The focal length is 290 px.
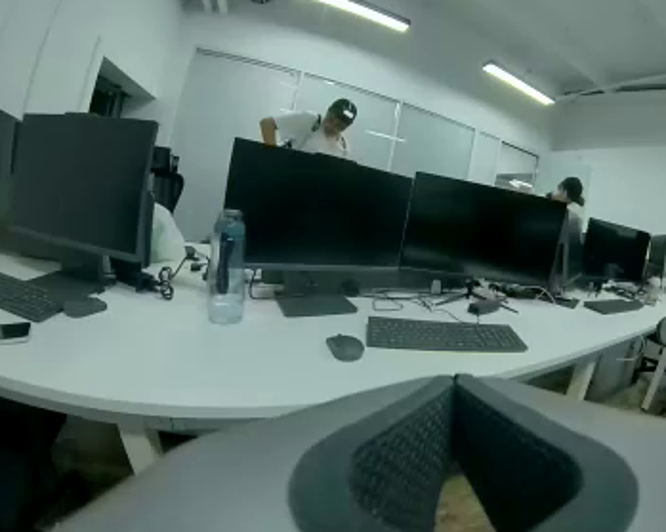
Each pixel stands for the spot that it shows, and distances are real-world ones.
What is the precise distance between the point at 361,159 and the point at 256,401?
123.01 inches

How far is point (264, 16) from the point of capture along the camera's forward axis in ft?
8.740

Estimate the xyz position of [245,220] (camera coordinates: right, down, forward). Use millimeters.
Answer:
(-224, -111, 760)

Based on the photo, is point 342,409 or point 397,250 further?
point 397,250

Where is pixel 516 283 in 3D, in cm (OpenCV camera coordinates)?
(69.2, 8.1, 95.7)

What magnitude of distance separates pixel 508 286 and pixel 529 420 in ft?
4.362

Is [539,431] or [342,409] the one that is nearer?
[539,431]

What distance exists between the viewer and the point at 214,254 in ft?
2.251

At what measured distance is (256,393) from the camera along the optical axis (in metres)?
0.487

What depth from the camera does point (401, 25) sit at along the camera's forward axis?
219.7cm

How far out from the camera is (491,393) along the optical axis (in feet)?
0.264

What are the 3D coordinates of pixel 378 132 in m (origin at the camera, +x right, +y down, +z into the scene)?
(0.461, -1.565, 3.174)

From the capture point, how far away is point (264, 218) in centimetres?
77.6

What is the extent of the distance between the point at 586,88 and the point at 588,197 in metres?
1.795

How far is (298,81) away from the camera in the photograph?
2912mm

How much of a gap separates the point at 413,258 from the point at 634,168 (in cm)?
378.8

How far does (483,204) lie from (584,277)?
102.6 centimetres

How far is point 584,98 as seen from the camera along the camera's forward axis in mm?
2779

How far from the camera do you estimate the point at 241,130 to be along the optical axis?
2972mm

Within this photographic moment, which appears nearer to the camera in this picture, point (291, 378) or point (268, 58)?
point (291, 378)

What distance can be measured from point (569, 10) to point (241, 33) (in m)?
3.536

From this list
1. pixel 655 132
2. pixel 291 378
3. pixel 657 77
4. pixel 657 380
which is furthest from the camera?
pixel 655 132

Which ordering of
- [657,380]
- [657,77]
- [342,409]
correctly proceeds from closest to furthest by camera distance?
[342,409] < [657,380] < [657,77]
